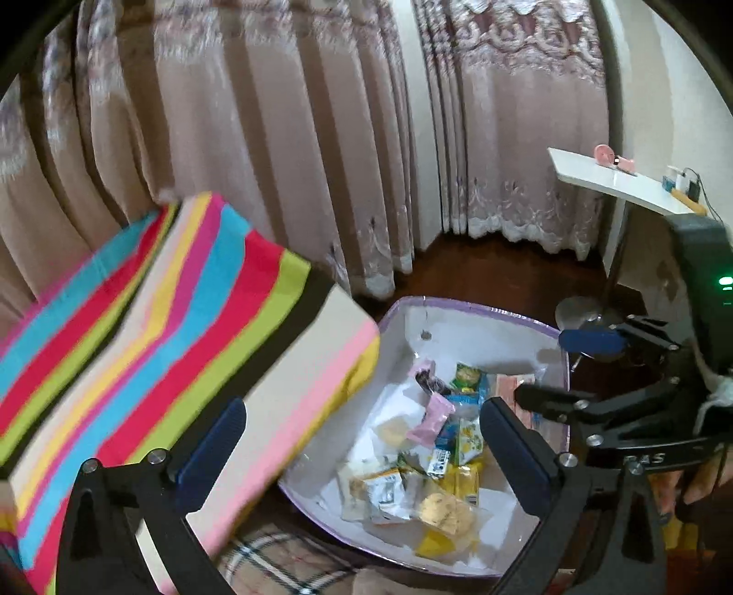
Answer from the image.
(1) Please report how much more distance separates the camera from the spot at pixel x=552, y=322 than from the spot at pixel x=320, y=162. [mm] No need to be exact.
Solution: ~351 millimeters
(2) Do you think the spot at pixel x=257, y=225 or the spot at pixel x=478, y=179 is closer to the camera?
Solution: The spot at pixel x=257, y=225
(3) In this image, is the spot at pixel x=407, y=265 over 600 millimeters away from the camera? True or false?
Solution: True
(4) How far is the spot at pixel x=407, y=265 to the spot at pixel x=178, y=121? [mm] No need to be exact.
Solution: ~1111 millimeters
(5) What is the distance between the camera and the spot at pixel x=178, y=121? [mm] No need to be exact.
Solution: ~388 millimeters
(6) Estimate the distance between the camera and the spot at pixel x=488, y=127. [mm] No need to be exact.
Solution: ~1108 millimeters
(7) How far is the spot at pixel x=257, y=225 to the spot at pixel x=320, y=162? [mm] No need to be exact.
Solution: ~264 millimeters
